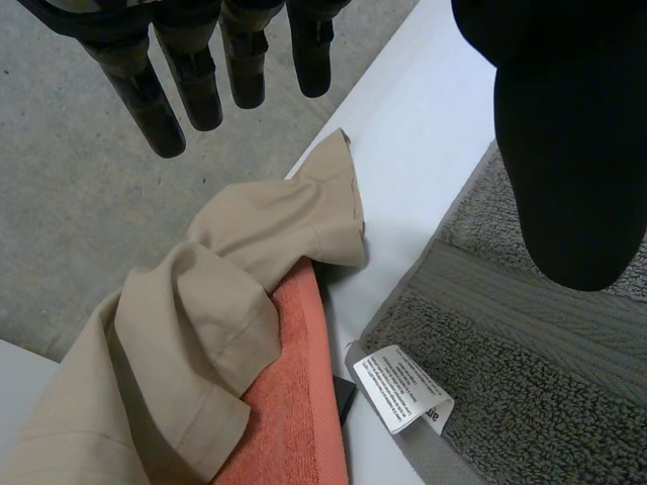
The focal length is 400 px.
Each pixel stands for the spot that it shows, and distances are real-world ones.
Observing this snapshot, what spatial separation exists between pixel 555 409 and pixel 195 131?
1.900 feet

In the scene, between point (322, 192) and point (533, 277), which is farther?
point (322, 192)

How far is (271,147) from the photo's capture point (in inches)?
25.50

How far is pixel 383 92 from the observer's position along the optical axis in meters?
0.523

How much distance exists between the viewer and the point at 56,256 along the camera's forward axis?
1.895 feet

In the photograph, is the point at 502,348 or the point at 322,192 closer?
the point at 502,348

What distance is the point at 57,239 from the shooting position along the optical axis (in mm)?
573

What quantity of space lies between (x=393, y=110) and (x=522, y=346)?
0.338 m

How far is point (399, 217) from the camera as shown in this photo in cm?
31.7

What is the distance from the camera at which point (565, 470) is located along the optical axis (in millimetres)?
147

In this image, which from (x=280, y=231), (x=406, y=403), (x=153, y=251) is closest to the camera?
(x=406, y=403)

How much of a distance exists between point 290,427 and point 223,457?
5.1cm

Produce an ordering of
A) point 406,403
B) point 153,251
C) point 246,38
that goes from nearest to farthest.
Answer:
point 246,38 → point 406,403 → point 153,251

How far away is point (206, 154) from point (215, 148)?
0.056ft

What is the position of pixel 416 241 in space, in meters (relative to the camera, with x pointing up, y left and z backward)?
(0.003, -0.065, -0.284)

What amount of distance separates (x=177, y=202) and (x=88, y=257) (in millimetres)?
154

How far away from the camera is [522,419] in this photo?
168 mm

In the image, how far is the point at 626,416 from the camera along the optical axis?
5.67 inches

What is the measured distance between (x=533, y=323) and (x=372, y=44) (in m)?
0.606

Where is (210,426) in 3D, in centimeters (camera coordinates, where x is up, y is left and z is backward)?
(-11.0, 6.9, -23.8)

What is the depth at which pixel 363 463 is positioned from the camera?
0.206 metres

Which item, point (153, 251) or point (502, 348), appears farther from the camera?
point (153, 251)

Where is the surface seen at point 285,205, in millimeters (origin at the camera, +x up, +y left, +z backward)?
(45, 44, -445)
